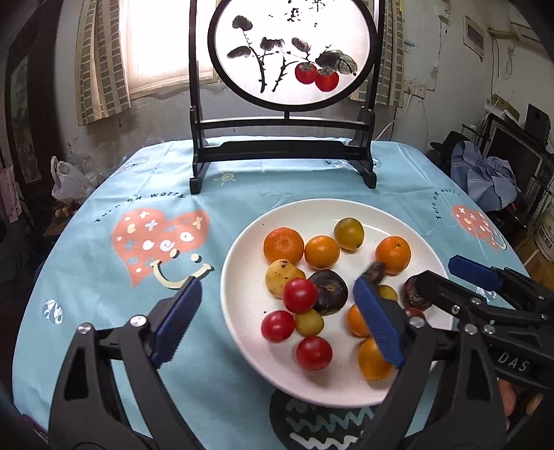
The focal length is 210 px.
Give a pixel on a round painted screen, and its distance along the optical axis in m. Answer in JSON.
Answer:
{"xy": [284, 149], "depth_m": 0.409}

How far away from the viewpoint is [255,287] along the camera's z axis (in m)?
0.213

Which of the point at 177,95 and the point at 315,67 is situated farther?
the point at 177,95

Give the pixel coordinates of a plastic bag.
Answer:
(68, 180)

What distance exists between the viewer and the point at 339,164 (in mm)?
466

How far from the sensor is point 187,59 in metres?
0.729

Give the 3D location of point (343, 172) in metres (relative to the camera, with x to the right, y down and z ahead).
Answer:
(0.141, -0.100, 0.426)

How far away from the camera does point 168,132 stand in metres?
0.912

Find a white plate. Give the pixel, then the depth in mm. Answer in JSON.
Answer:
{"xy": [242, 277], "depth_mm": 212}

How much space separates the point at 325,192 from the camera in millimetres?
360

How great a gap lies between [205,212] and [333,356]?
0.823ft

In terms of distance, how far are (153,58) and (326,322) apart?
1.237 m

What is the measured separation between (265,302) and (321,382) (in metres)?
0.097

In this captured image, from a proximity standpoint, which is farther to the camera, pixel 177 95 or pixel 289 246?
pixel 177 95

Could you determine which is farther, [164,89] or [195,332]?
[164,89]

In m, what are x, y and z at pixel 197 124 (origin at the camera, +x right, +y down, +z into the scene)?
(-0.147, -0.176, 0.347)

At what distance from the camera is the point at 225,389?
136 millimetres

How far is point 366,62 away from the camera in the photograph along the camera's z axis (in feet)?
0.903

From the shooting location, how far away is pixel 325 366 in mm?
139

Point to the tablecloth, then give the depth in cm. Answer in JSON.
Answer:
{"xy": [104, 277], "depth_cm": 19.9}

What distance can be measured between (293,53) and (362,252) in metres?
0.343
